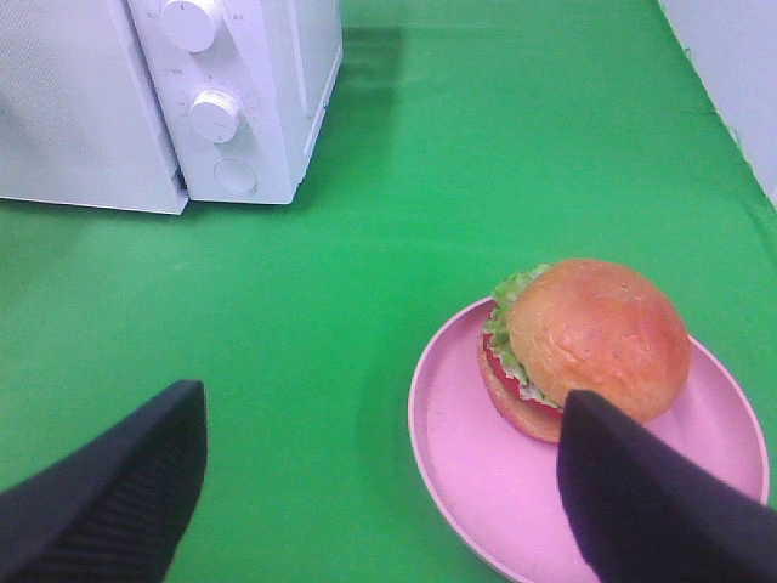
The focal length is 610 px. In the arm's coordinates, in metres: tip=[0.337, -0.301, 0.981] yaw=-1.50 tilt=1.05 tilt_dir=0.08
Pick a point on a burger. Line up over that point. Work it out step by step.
Burger: at (586, 344)
Going straight down, the gripper lands: below the image
Gap right in the image ≈ 0.109 m
Gap up in the image ≈ 0.124 m
Image right, in the arm's axes = (cos(yaw), sin(yaw)) = (cos(-1.50), sin(-1.50)) = (0.071, -0.997)
Image up, in the arm's axes = (-sin(yaw), cos(yaw)) = (0.997, 0.071)
Move = gap right · image right + gap up · image up = 0.109 · (0.071, -0.997) + 0.124 · (0.997, 0.071) = (0.131, -0.100) m
Goal = tip + move = (0.337, -0.301) + (0.131, -0.100) = (0.468, -0.401) m
Length of the move = √(0.131² + (-0.100)²) = 0.165 m
Lined up to begin with (within 0.02 m)? 0.165 ≥ 0.02, so no
